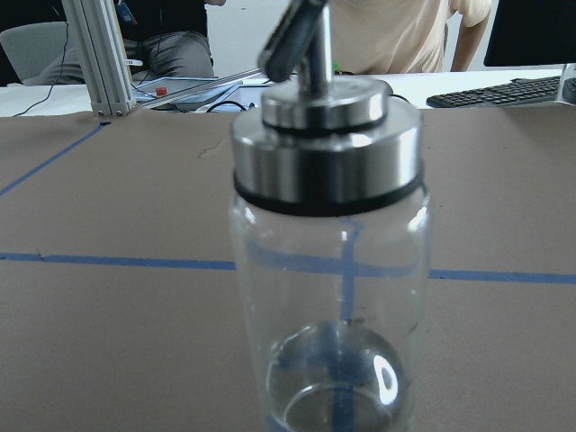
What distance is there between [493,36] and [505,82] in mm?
494

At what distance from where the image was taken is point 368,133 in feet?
0.315

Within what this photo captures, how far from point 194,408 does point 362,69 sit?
128.5 centimetres

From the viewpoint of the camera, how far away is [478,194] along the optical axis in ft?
1.329

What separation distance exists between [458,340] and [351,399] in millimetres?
149

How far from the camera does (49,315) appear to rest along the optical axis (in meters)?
0.293

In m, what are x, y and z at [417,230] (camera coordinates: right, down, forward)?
(0.057, 0.007, 0.187)

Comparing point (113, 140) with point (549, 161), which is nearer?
point (549, 161)

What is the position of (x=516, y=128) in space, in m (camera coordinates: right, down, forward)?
(0.299, -0.114, 0.547)

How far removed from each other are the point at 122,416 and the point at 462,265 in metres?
0.248

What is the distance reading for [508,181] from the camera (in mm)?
425

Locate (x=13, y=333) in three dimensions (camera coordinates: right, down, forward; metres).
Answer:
(-0.185, 0.080, 0.279)

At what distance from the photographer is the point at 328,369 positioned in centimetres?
11.8

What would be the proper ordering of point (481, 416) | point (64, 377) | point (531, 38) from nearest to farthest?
1. point (481, 416)
2. point (64, 377)
3. point (531, 38)

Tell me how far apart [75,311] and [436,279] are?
0.259 meters

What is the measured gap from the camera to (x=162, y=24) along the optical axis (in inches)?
61.65

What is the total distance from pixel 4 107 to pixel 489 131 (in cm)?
130.6

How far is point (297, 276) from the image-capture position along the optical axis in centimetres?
11.5

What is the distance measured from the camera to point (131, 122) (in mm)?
661

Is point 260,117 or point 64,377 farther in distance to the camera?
point 64,377

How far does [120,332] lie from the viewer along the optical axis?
10.80 inches

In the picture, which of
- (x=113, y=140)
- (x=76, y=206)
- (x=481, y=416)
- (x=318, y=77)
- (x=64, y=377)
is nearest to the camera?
(x=318, y=77)

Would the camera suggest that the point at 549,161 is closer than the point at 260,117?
No
